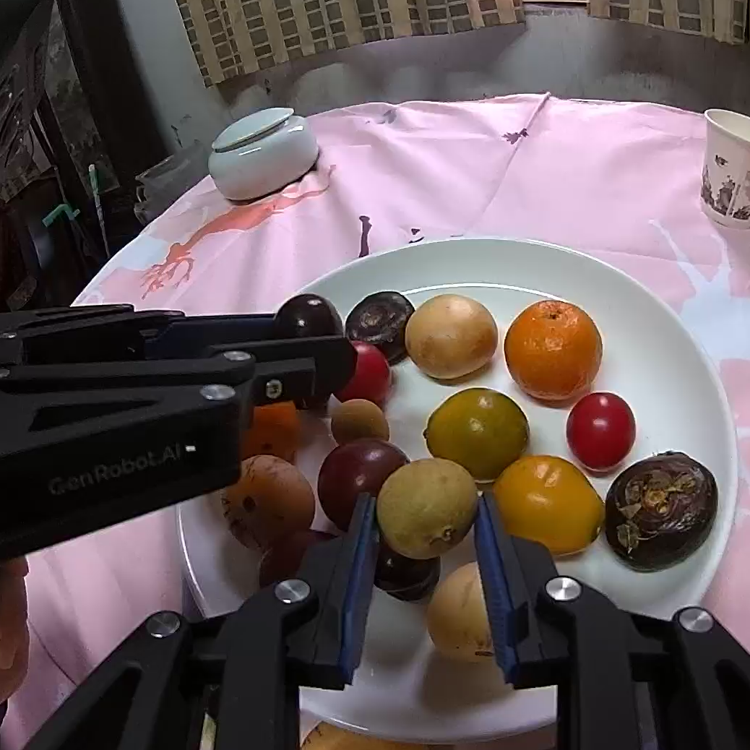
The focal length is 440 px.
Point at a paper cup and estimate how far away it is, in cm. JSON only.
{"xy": [745, 152], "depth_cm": 22.1}
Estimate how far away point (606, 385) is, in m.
0.207
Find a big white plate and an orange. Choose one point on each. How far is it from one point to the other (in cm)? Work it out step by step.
Big white plate: pixel (407, 693), depth ~ 13.4 cm
Orange: pixel (552, 347), depth ~ 18.7 cm
Difference in the image plane ~ 14.2 cm
Depth difference = 18.7 - 13.4 = 5.3 cm
Straight-line distance = sqrt(difference in the image plane**2 + depth difference**2) = sqrt(14.2**2 + 5.3**2) = 15.2 cm
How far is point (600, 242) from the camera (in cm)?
28.9
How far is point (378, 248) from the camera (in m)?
0.324
